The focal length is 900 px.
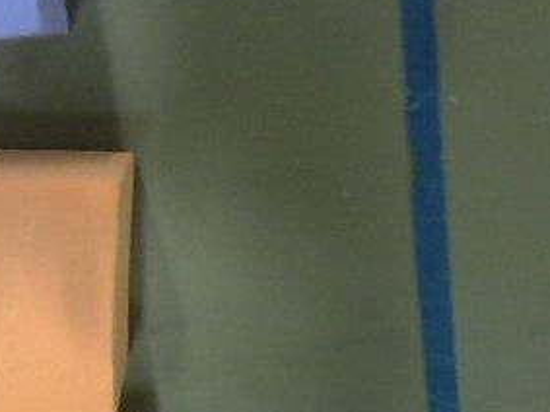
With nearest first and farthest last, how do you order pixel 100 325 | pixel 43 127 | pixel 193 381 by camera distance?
pixel 100 325
pixel 43 127
pixel 193 381

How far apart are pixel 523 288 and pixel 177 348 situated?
10.6 centimetres

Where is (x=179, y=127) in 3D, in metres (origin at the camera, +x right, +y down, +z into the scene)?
(-0.027, -0.022, 0.256)

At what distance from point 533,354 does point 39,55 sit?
0.170 m

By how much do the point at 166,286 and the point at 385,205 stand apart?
0.069 meters

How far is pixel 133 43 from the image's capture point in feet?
0.822

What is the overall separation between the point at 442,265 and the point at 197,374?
0.264 feet

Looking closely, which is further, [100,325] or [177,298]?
[177,298]

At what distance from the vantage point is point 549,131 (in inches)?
10.53

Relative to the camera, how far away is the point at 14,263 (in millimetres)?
206

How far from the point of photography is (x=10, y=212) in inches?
8.10

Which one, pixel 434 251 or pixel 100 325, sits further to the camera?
pixel 434 251

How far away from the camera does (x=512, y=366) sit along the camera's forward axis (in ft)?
0.907

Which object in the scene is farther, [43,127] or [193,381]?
[193,381]

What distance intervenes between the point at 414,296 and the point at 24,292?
12.0 centimetres

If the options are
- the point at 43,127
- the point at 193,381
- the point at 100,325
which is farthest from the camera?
the point at 193,381

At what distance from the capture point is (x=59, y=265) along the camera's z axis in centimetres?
20.8

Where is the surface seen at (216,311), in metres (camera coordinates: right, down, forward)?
(-0.018, 0.032, 0.268)

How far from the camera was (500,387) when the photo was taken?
0.277 metres

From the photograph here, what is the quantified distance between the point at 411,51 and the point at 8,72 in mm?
113

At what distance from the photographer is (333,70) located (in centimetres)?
25.8

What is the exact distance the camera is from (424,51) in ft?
0.853

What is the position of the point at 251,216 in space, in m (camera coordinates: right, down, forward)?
(-0.007, 0.003, 0.263)
